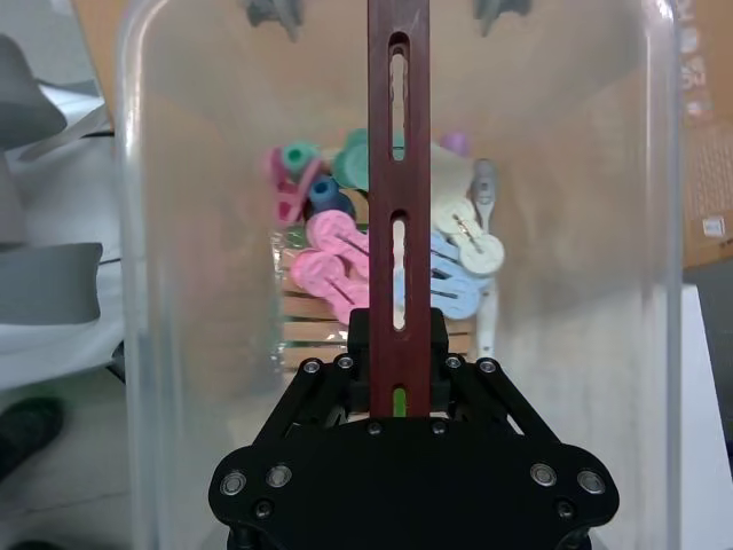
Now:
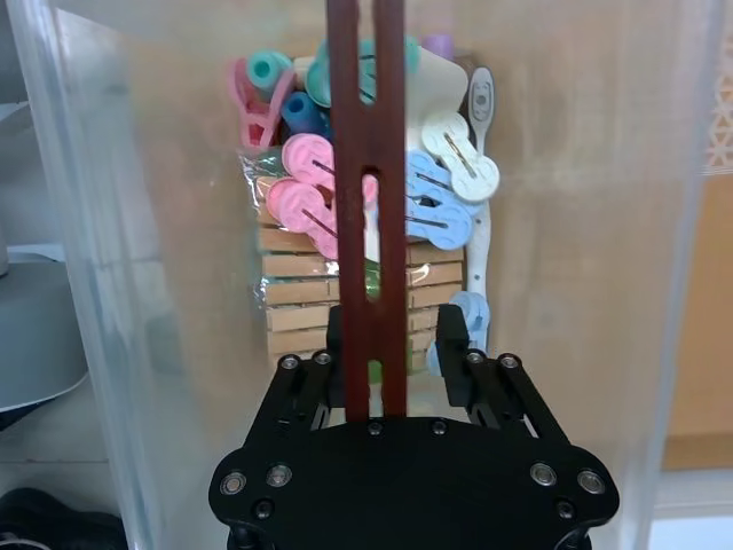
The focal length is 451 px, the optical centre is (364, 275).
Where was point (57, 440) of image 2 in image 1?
[54, 485]
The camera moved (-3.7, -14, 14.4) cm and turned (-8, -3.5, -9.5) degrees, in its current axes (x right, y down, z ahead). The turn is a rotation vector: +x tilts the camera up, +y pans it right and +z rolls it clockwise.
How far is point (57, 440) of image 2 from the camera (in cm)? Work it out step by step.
Match in image 1: (54, 485)
Lens distortion: small
With the camera's turn undone = (54, 485) rotated by (8, 3.5, 9.5) degrees = (83, 360)
Shift in y = 360 - 440 = -80 px
Pixels from centre = 360 - 275 = 85 px
Depth = (focal length * move down - pixels from centre * move ahead) / shift = (451 * (-14) - 85 * 14.4) / (-80) = (-6314 - 1224) / (-80) = -7538 / (-80) = 94.2 cm
